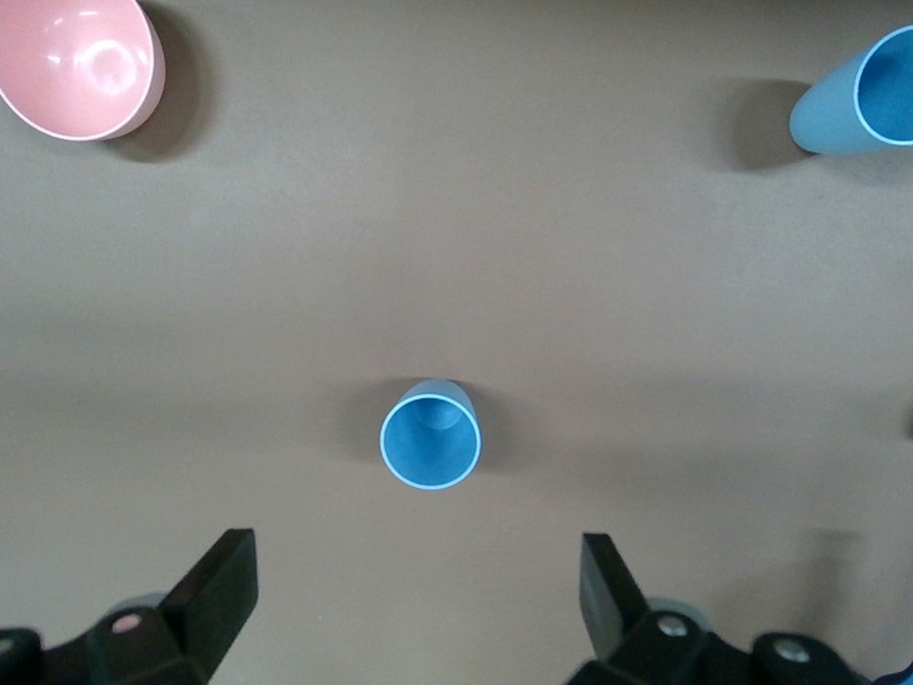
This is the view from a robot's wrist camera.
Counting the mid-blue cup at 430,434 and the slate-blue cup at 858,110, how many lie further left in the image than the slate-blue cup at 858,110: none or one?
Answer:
One.
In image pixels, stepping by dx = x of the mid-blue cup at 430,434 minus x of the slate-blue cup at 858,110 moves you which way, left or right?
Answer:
Left.
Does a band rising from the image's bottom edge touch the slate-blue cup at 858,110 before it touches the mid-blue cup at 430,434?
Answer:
No.
